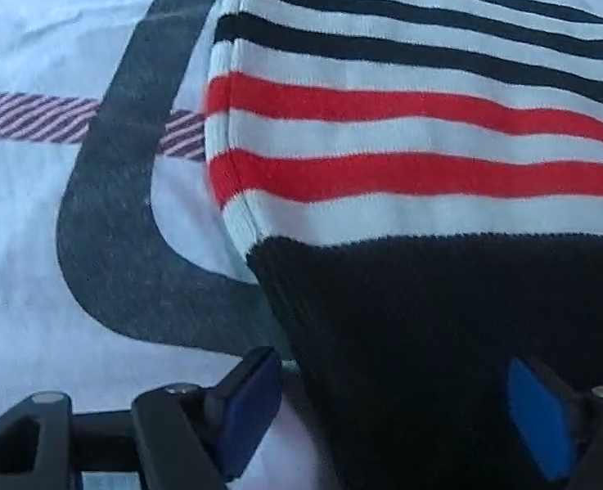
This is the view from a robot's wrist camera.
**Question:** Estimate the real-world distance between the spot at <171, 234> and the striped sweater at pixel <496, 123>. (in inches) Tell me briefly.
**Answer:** Close to 5.0 inches.

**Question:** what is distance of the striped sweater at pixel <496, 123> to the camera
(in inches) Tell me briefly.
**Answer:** The striped sweater at pixel <496, 123> sits about 8.6 inches away.

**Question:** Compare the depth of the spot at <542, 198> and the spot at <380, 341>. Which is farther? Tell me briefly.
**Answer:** The spot at <542, 198>, it's more distant.

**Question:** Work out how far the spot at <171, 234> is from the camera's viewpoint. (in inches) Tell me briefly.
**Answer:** Close to 6.8 inches.

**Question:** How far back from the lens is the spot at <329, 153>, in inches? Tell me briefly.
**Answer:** 7.8 inches or so.

